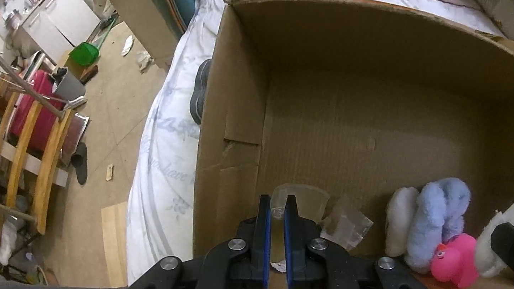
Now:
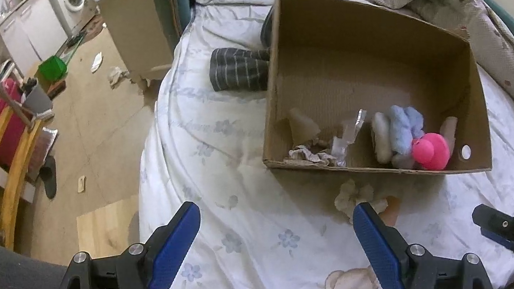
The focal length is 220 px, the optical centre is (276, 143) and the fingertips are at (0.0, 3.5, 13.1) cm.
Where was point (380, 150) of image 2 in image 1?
[392, 244]
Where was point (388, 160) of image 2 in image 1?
[399, 255]
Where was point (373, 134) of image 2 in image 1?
[387, 224]
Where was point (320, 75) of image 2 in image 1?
[329, 117]
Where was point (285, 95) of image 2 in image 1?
[272, 149]
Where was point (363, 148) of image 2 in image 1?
[377, 229]
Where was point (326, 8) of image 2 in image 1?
[326, 17]
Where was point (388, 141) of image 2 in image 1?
[405, 239]
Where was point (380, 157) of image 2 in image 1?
[390, 251]
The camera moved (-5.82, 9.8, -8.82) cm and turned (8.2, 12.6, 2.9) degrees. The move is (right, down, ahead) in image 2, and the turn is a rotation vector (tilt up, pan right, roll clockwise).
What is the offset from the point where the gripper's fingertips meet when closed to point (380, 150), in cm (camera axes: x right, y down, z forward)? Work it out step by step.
In image 1: (392, 244)
Lens distortion: too large to triangulate
Estimated depth ≈ 24.8 cm
Right of the camera ≈ 12.8 cm
Down from the camera ≈ 0.8 cm
Offset = (right, down, depth) - fingertips = (12.8, 0.8, 24.8) - (0.0, 3.5, 13.1) = (12.8, -2.7, 11.7) cm
Would the fingertips close on that exact spot? no
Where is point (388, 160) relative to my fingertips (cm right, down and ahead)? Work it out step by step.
In image 1: (399, 255)
Lens distortion: too large to triangulate
Estimated depth ≈ 24.9 cm
Right of the camera ≈ 14.0 cm
Down from the camera ≈ 2.2 cm
Offset = (right, down, depth) - fingertips = (14.0, 2.2, 24.9) - (0.0, 3.5, 13.1) = (14.0, -1.3, 11.8) cm
Would the fingertips close on that exact spot? no
